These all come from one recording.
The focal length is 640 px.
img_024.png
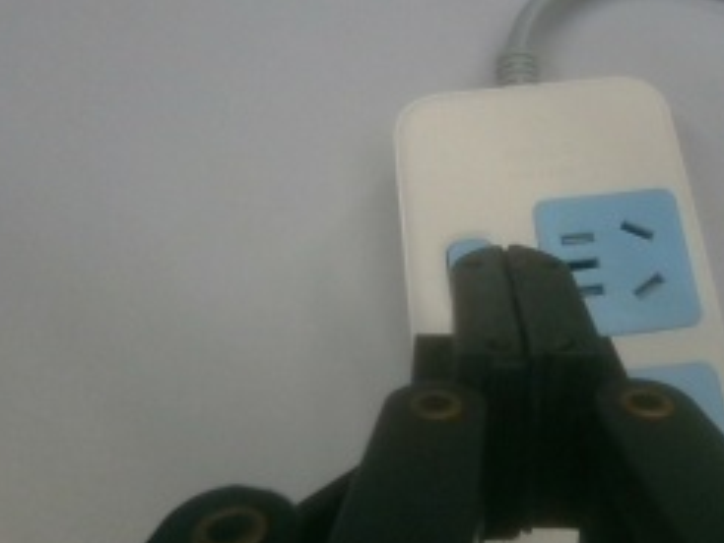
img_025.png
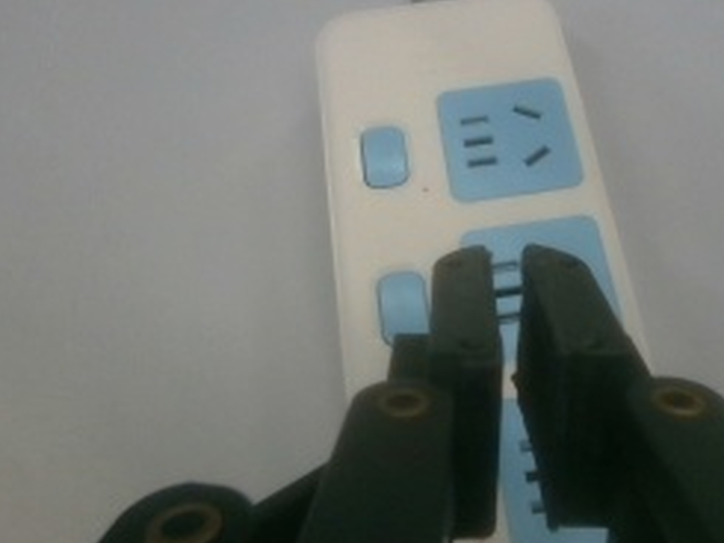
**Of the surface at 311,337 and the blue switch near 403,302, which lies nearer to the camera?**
the blue switch near 403,302

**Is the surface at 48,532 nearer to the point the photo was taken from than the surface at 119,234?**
yes

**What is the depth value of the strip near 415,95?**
17.5 cm

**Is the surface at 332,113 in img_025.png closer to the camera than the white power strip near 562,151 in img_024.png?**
no

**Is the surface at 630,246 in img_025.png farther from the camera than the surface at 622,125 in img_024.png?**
yes

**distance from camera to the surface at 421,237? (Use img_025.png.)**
16.0 cm

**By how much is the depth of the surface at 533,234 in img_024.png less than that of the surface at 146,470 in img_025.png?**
3.2 cm

